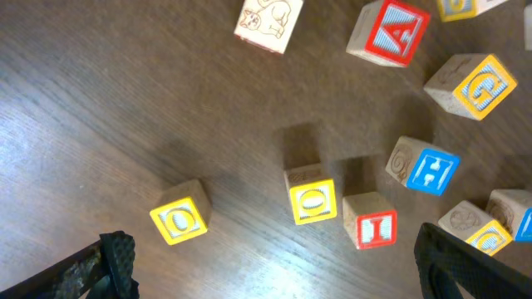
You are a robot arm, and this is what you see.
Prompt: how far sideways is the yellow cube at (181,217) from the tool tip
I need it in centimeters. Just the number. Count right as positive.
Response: -5.6

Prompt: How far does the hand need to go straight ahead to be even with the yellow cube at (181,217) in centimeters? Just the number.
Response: 7.3

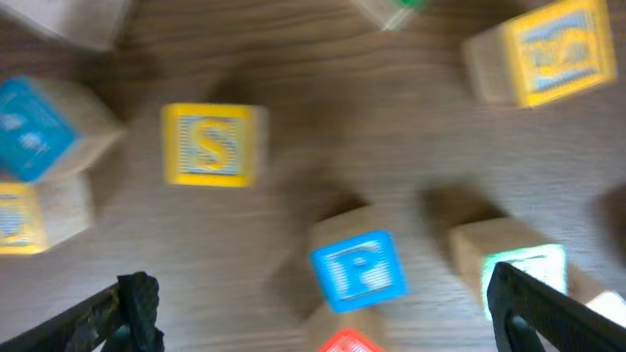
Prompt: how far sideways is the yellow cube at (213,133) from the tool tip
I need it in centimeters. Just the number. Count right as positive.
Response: -3.7

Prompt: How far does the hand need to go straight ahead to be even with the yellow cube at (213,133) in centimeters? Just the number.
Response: 4.5

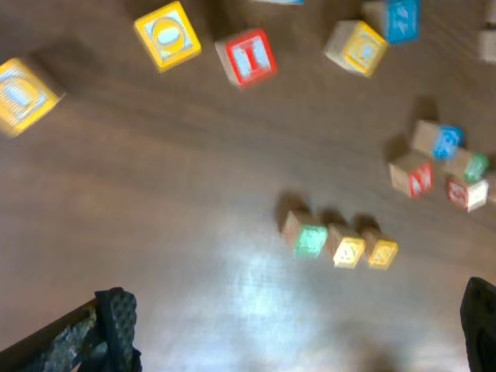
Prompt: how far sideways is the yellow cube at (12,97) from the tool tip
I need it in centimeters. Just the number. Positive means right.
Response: -14.6

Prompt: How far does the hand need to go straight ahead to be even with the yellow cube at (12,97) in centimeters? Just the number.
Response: 11.0

